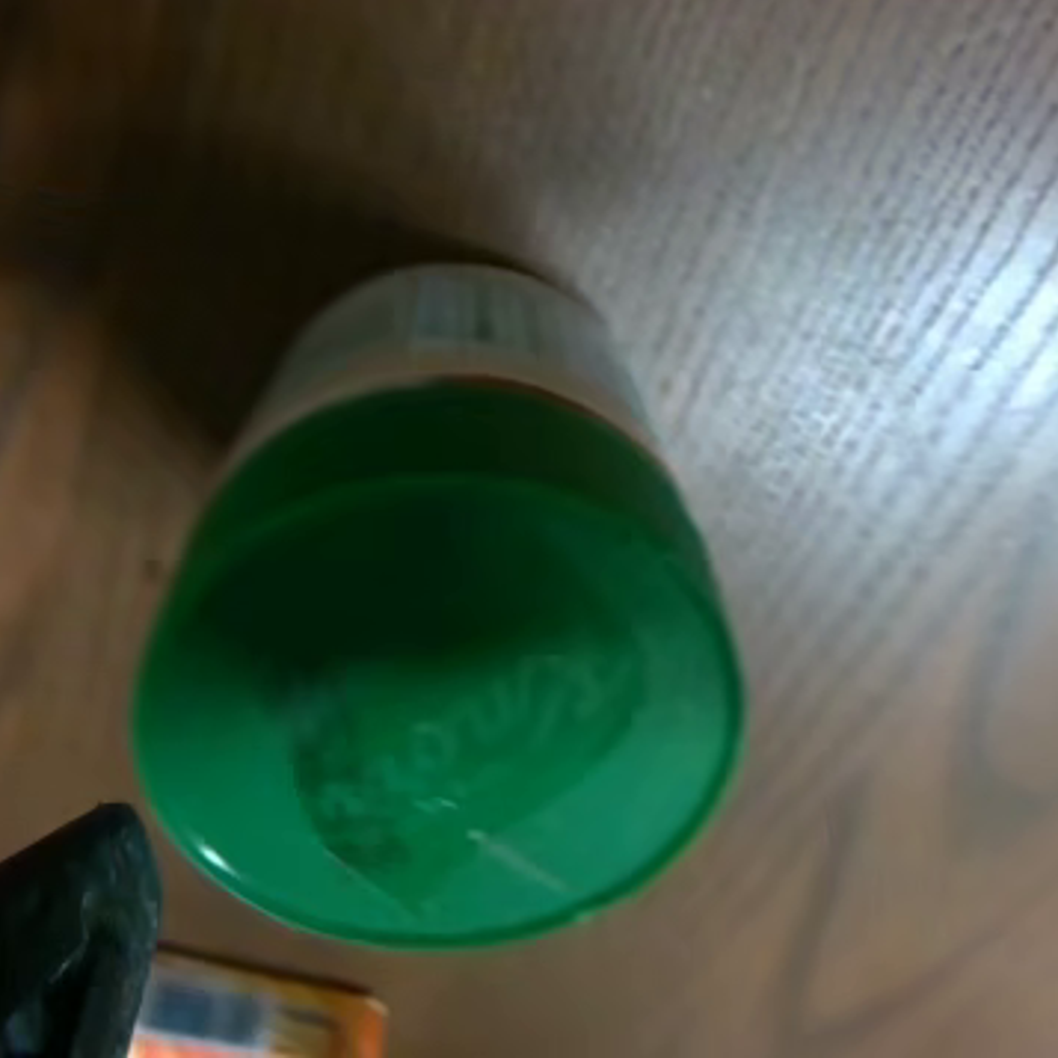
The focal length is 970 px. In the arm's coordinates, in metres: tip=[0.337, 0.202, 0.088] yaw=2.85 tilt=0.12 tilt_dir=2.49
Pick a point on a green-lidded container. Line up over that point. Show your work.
Green-lidded container: at (437, 727)
Spot straight below the gripper: (567, 463)
Error right in the picture ≈ -0.016 m
Error up in the picture ≈ 0.013 m, ignoring height (the point only appears below the landing spot because of the viewpoint)
Picture right, in the arm's axes = (cos(yaw), sin(yaw)) = (cos(2.85), sin(2.85)) = (-0.958, 0.287)
Picture up, in the arm's axes = (-sin(yaw), cos(yaw)) = (-0.287, -0.958)
Move = error right × picture right + error up × picture up = -0.016 × (-0.958, 0.287) + 0.013 × (-0.287, -0.958) = (0.012, -0.017) m
Target = tip + move = (0.337, 0.202) + (0.012, -0.017) = (0.349, 0.185) m
Distance to move = √(0.012² + (-0.017)²) = 0.021 m
Lined up to begin with (within 0.02 m)? 0.021 ≥ 0.02, so no
